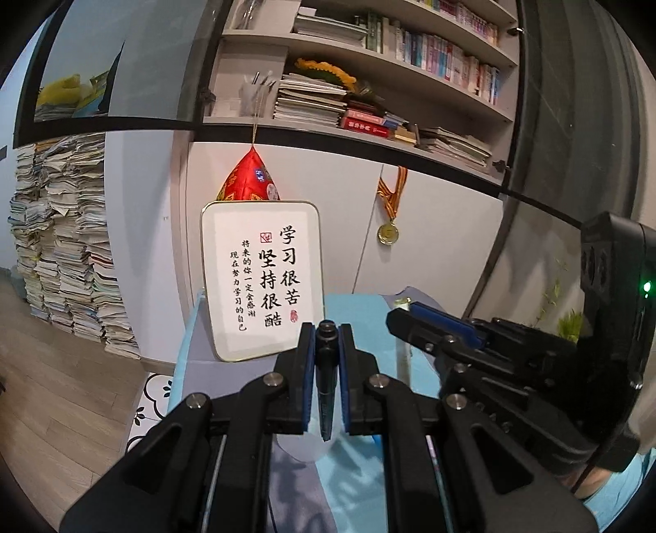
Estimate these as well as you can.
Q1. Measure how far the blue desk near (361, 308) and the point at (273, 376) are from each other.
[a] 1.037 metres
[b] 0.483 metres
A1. [b] 0.483 metres

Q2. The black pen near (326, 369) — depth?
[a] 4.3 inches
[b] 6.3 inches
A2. [a] 4.3 inches

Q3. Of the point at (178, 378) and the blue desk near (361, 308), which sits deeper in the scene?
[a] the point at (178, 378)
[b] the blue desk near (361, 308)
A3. [b] the blue desk near (361, 308)

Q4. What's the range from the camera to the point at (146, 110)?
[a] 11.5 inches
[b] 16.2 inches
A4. [a] 11.5 inches

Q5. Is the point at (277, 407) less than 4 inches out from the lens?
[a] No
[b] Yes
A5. [b] Yes

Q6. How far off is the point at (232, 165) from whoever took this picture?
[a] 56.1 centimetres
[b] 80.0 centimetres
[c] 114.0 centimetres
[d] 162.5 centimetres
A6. [a] 56.1 centimetres

